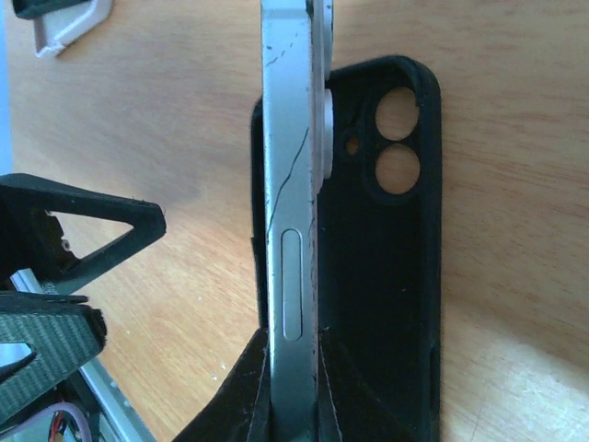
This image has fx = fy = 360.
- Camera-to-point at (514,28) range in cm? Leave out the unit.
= 9.5
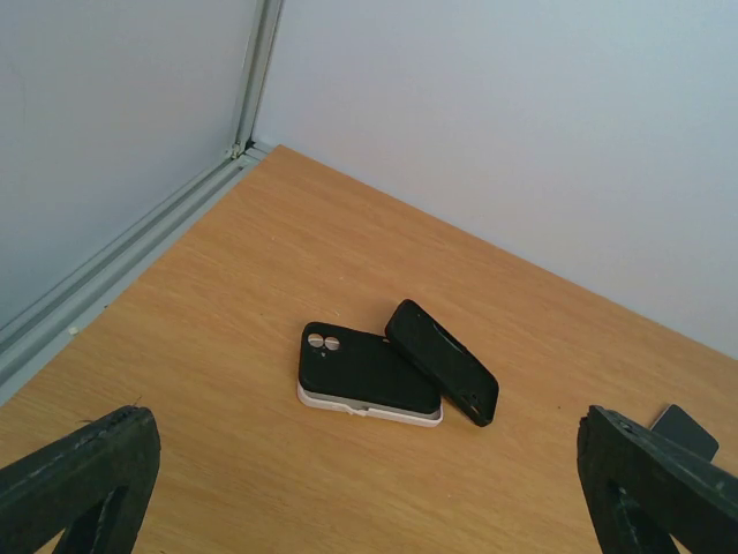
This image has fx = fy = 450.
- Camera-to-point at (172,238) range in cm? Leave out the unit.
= 53.1
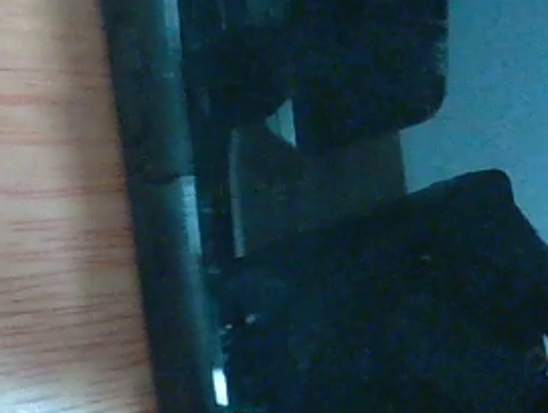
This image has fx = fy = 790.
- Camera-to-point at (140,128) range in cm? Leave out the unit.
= 8.6
